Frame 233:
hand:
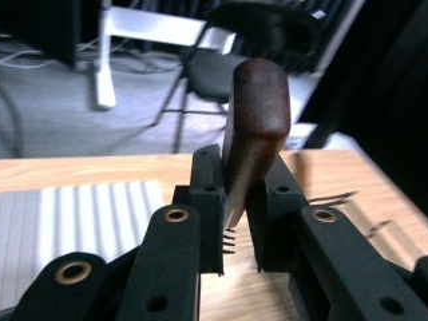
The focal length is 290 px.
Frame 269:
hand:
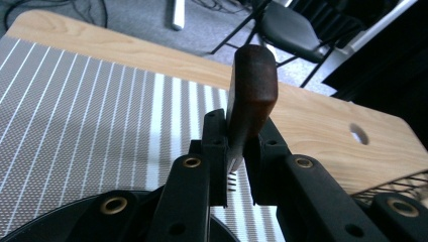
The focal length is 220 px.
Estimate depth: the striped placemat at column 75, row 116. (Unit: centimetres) 20.4 cm
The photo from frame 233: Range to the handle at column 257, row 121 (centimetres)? 6.5 cm
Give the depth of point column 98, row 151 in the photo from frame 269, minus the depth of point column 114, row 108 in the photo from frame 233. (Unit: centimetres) -127.1 cm
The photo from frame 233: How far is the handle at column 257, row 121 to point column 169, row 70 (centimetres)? 200.1 cm
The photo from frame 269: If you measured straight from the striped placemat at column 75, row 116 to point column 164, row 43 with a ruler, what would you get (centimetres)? 109.2 cm
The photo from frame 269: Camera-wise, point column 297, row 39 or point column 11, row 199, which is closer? point column 11, row 199
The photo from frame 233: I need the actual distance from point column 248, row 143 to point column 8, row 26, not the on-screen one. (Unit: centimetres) 199.3 cm
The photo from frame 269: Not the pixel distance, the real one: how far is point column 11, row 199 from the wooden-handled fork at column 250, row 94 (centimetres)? 18.9 cm
